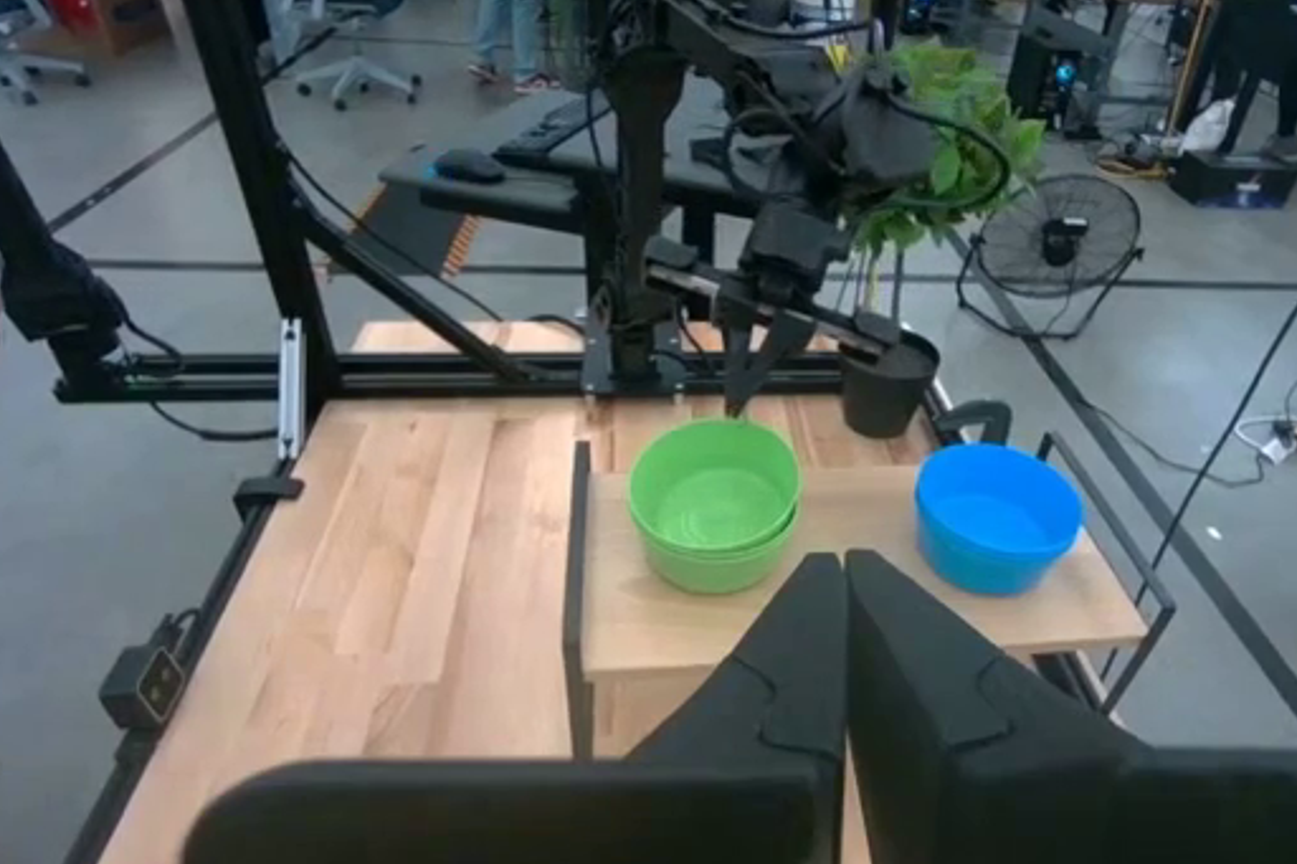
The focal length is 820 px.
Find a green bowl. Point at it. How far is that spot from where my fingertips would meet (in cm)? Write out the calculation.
Where the fingertips would meet: at (845, 585), depth ≈ 10.9 cm
Green bowl: at (715, 502), depth ≈ 62.4 cm
Forward = object depth - fingertip depth = 62.4 - 10.9 = 51.5 cm
Right of the fingertips ≈ -4.8 cm
Down from the fingertips ≈ 2.5 cm
Total distance = sqrt(forward^2 + right^2 + down^2) = sqrt(51.5^2 + (-4.8)^2 + 2.5^2) = 51.8 cm
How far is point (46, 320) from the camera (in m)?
0.841
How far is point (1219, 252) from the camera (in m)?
3.650
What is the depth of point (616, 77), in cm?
74.1
